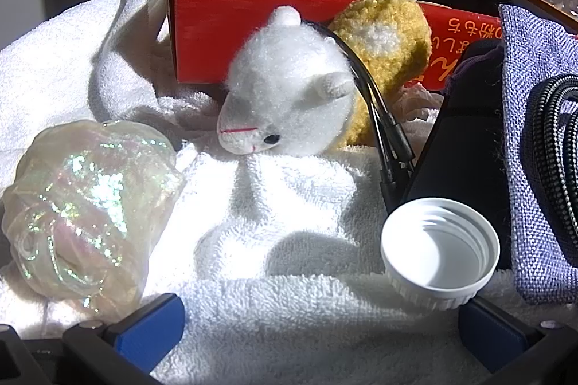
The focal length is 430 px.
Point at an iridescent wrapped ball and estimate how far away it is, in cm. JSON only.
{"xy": [90, 213], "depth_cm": 11.0}
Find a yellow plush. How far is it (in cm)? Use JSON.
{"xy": [386, 38], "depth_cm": 20.4}
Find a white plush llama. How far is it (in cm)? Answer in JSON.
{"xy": [294, 93], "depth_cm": 15.5}
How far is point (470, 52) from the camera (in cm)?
20.9
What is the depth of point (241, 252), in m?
0.168
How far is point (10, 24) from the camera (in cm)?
65.2
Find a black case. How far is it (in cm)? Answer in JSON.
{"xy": [472, 144], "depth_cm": 18.1}
